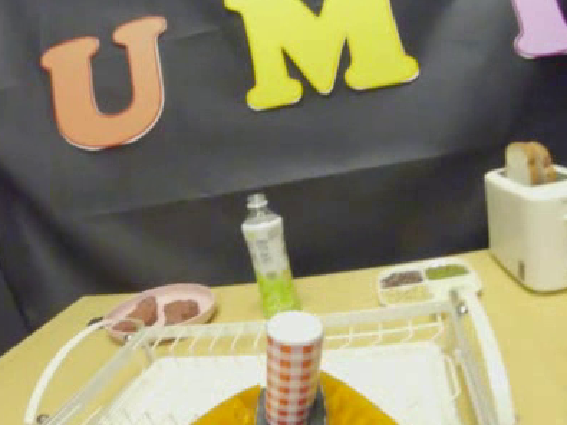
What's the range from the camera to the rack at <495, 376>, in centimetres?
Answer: 29.6 centimetres
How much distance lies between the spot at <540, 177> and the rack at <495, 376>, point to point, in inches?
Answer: 18.5 inches
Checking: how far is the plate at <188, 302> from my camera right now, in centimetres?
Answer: 82.5 centimetres
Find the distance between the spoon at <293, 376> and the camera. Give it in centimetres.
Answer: 10.5 centimetres
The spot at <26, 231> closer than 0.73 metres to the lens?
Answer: nope
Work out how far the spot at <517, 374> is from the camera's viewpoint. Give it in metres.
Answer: 0.427 metres
